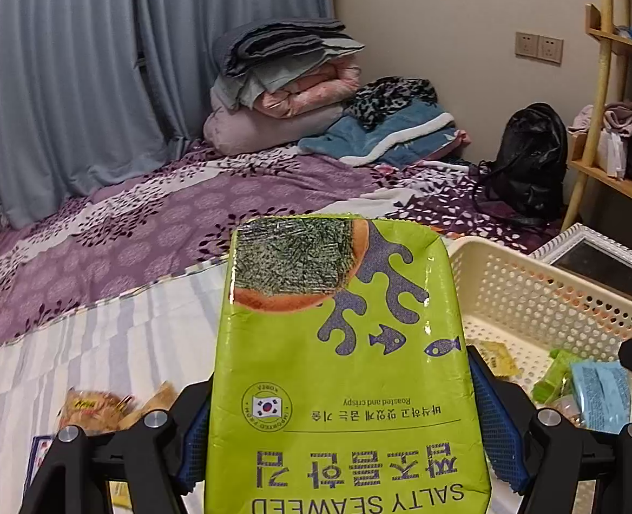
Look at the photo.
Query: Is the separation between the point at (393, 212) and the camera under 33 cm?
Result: No.
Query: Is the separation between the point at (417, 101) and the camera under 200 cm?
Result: Yes.
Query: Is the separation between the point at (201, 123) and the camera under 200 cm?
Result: Yes.
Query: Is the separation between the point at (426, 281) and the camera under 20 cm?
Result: Yes.
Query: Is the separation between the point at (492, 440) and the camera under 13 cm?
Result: Yes.
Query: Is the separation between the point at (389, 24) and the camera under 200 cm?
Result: Yes.
